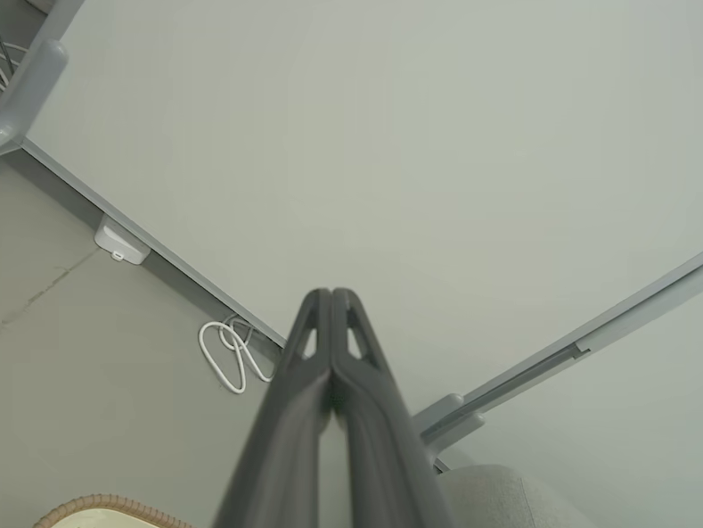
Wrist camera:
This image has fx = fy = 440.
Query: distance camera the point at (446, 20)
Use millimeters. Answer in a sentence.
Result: In this image, the depth of the point at (446, 20) is roughly 604 mm.
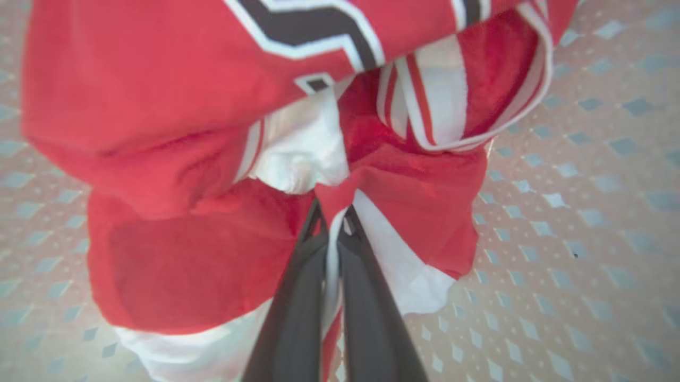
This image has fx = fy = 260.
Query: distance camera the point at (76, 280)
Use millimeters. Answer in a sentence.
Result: In this image, the depth of the point at (76, 280) is roughly 221 mm.
